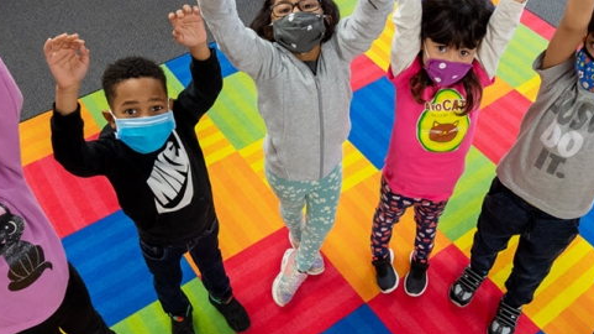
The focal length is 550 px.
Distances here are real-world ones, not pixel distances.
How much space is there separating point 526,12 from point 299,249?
2303mm

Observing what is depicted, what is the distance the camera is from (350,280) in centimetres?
223

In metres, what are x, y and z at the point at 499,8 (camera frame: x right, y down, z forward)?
(0.53, -0.41, 1.39)

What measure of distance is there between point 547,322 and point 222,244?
1.32 metres

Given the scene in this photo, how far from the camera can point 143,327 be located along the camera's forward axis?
2120mm

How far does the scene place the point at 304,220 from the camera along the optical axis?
2.11 metres

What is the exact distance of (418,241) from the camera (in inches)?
79.3

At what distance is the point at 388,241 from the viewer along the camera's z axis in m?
2.07

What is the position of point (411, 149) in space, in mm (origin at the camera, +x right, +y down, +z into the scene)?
(349, -55, 1646)

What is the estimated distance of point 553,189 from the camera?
1583 mm

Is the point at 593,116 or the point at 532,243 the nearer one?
the point at 593,116

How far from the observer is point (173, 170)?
149cm

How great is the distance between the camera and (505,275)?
2.21 metres

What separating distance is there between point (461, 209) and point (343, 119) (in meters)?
1.04

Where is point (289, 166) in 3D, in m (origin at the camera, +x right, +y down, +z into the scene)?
(-0.02, 0.00, 1.64)

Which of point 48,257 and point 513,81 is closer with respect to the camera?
point 48,257

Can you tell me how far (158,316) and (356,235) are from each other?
33.6 inches

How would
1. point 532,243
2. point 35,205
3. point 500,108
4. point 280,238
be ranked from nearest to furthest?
point 35,205, point 532,243, point 280,238, point 500,108

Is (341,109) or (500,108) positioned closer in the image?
(341,109)

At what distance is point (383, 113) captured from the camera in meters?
2.78

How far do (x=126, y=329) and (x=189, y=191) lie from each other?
862mm

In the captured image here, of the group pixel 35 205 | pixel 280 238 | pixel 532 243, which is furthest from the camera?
pixel 280 238

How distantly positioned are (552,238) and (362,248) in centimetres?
83
